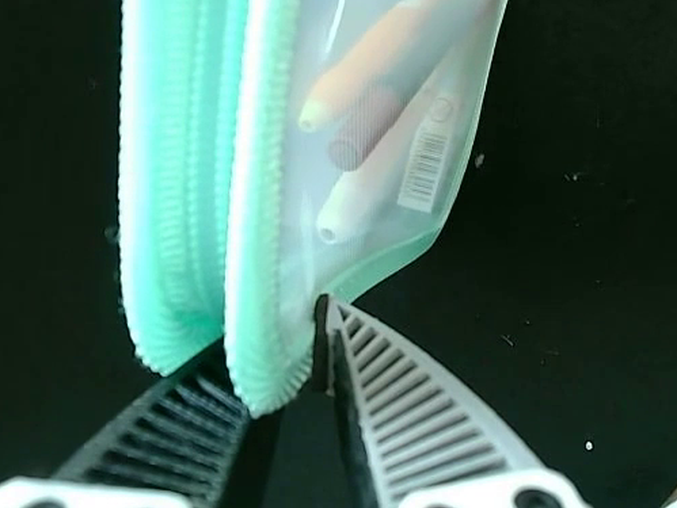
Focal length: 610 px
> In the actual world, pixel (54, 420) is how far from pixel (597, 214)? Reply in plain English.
Straight line: 307 millimeters.
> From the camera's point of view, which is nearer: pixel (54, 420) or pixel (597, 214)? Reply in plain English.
Pretty sure it's pixel (597, 214).
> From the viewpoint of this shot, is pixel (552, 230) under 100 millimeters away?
Nope.
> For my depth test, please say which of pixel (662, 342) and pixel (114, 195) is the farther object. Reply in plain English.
Pixel (114, 195).
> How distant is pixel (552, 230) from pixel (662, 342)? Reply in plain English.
I'd say 61 millimeters.
